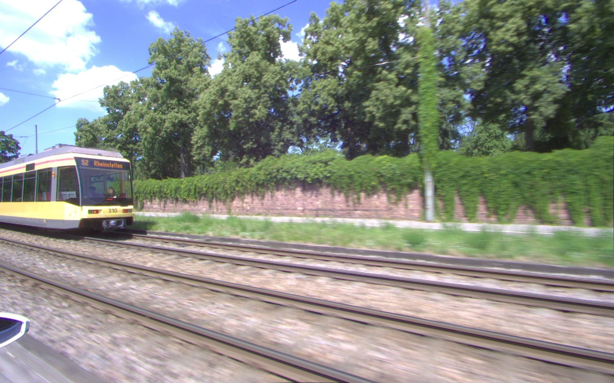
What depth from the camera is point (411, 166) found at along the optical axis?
14380 millimetres

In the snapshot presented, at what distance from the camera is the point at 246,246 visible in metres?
9.18

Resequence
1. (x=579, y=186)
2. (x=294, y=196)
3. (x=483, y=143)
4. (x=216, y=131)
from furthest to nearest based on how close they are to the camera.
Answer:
(x=483, y=143)
(x=216, y=131)
(x=294, y=196)
(x=579, y=186)

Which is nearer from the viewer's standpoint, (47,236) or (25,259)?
(25,259)

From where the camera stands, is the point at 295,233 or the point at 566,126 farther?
the point at 566,126

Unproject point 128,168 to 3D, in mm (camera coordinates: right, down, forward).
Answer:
(-7150, -1129, 12528)

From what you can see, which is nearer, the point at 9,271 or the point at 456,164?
the point at 9,271

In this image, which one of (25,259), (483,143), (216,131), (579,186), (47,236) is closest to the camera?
(25,259)

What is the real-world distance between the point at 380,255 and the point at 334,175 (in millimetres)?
9406

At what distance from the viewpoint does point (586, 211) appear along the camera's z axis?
11139 millimetres

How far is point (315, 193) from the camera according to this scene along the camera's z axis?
1790 centimetres

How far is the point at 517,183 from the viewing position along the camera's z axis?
12.2m

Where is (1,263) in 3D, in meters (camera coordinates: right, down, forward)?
(-6.72, 1.39, 6.90)

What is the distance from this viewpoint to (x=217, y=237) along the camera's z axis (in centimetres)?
1083

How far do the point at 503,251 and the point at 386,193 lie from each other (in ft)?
28.2

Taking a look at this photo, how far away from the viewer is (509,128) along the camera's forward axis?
22558mm

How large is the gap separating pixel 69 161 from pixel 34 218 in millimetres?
3835

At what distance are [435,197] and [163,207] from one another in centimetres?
2232

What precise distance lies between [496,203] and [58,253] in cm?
1512

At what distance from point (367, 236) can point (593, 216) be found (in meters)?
8.48

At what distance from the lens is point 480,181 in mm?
12890

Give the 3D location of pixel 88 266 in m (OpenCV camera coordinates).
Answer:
(-5.10, 1.55, 7.32)

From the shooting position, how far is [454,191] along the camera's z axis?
1351 cm
